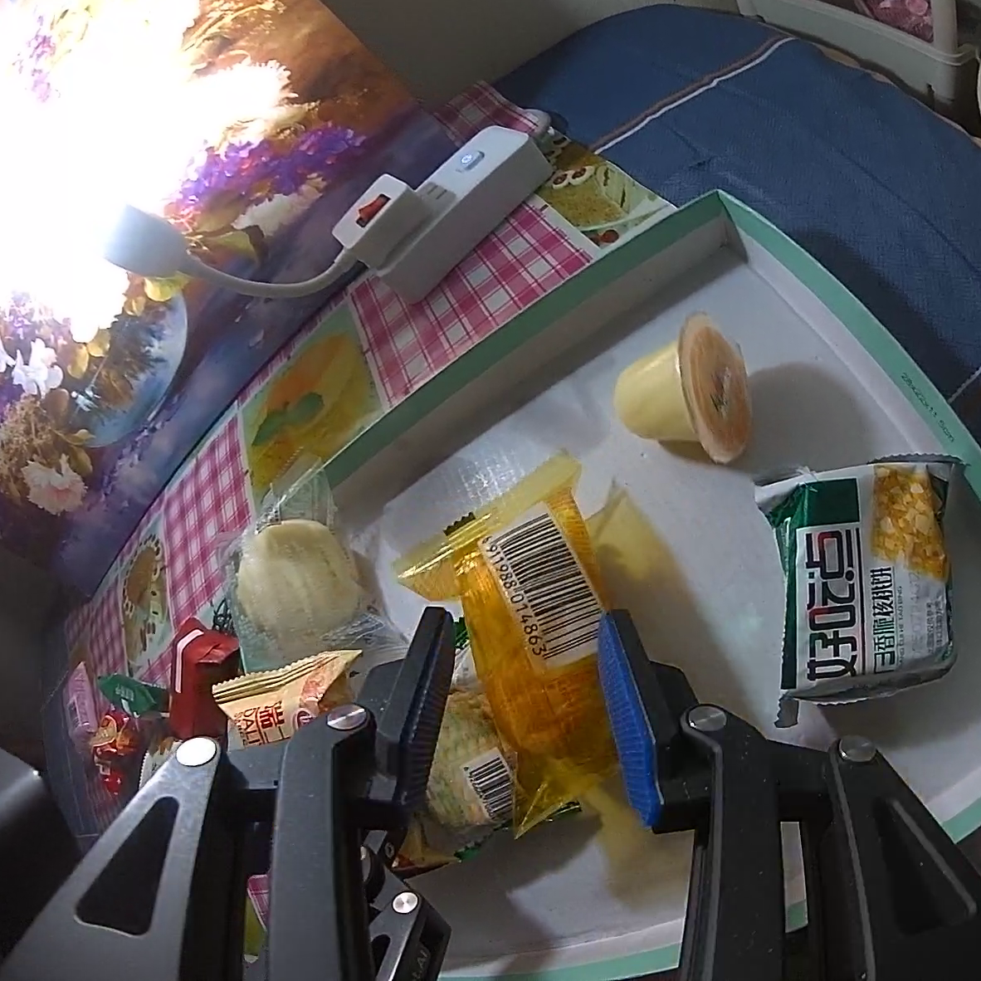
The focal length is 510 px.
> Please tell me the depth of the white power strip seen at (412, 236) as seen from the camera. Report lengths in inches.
The camera is 9.6 in from the white power strip seen at (412, 236).
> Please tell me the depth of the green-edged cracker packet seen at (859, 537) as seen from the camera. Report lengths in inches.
The camera is 4.6 in from the green-edged cracker packet seen at (859, 537).
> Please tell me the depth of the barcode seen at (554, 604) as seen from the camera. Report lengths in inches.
The camera is 5.3 in from the barcode seen at (554, 604).
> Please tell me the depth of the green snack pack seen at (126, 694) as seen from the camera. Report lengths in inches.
The camera is 10.2 in from the green snack pack seen at (126, 694).
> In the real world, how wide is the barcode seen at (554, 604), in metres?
Somewhere near 0.022 m.
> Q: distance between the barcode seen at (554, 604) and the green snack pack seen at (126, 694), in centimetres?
Looks like 33.7 cm.
